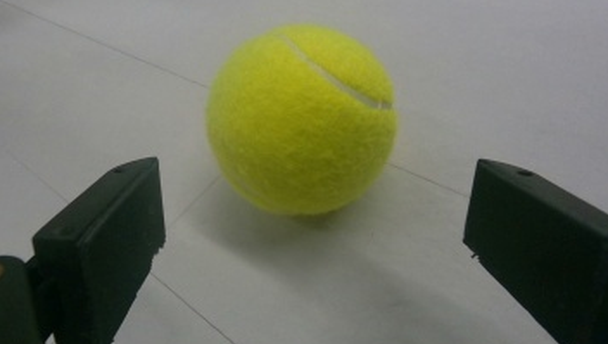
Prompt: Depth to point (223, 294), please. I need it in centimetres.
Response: Approximately 13.2 centimetres.

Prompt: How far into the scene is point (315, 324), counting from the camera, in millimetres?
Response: Approximately 124 millimetres.

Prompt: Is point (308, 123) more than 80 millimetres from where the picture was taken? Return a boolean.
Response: True

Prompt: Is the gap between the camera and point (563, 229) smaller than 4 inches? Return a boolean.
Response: True

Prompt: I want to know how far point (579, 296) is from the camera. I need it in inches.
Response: Approximately 2.5 inches.

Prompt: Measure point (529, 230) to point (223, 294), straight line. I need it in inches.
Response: Approximately 3.8 inches.

